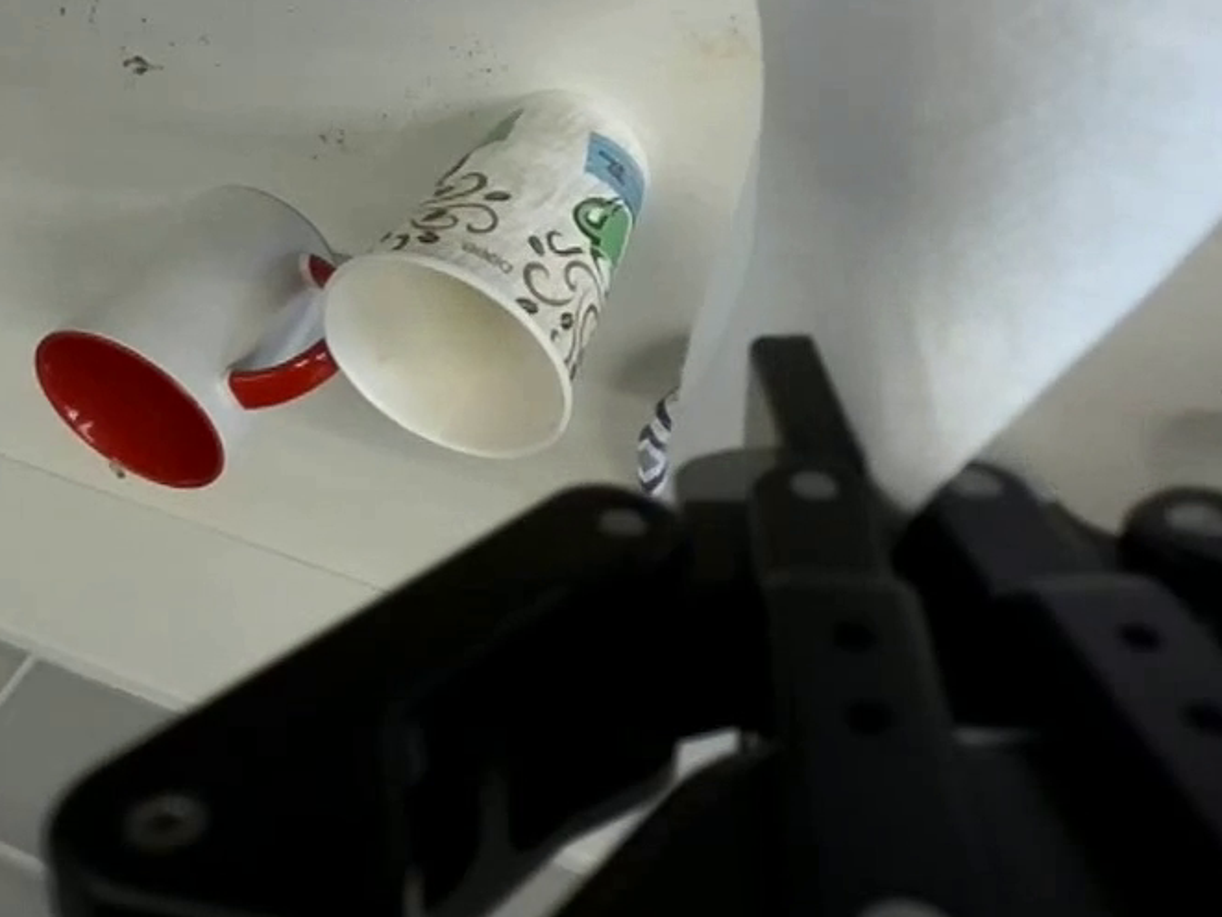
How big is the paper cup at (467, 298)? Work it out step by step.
Real size ≈ 12.7 cm
Endpoints: (420, 433), (538, 96)
Size in pixels = √((538 - 420)² + (433 - 96)²) = 357 px
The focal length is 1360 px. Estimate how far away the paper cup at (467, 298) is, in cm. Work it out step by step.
Depth = focal length × real size / size in pixels = 1360 × 12.7 / 357 = 48.4 cm
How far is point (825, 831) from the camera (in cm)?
7.5
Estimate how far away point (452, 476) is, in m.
0.691
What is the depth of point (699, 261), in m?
0.521
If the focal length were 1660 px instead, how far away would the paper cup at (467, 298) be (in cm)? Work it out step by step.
Depth = focal length × real size / size in pixels = 1660 × 12.7 / 357 = 59.1 cm
